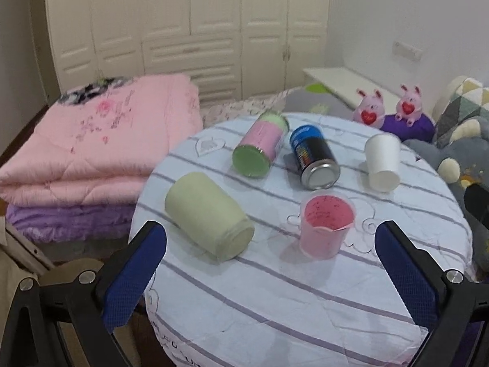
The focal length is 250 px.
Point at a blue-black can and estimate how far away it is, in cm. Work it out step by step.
Position in the image: (313, 159)
Endpoints: (297, 162), (331, 151)
Size in the image = sqrt((331 - 297)^2 + (162 - 151)^2) = 36 px
Actual size: about 5.7 cm
Distance from the camera = focal length * actual size / size in the image = 250 * 5.7 / 36 = 39.6 cm
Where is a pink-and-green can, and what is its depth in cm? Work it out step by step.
Position in the image: (259, 145)
Endpoints: (245, 135), (277, 152)
Size in the image = sqrt((277 - 245)^2 + (152 - 135)^2) = 36 px
Actual size: about 6.2 cm
Distance from the camera = focal length * actual size / size in the image = 250 * 6.2 / 36 = 43.1 cm
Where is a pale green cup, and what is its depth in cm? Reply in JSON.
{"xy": [209, 221], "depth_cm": 27.6}
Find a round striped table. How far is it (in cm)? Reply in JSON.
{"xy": [274, 303], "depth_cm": 24.3}
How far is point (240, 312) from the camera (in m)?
0.232
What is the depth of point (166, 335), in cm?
20.7
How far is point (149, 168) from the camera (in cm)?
77.9
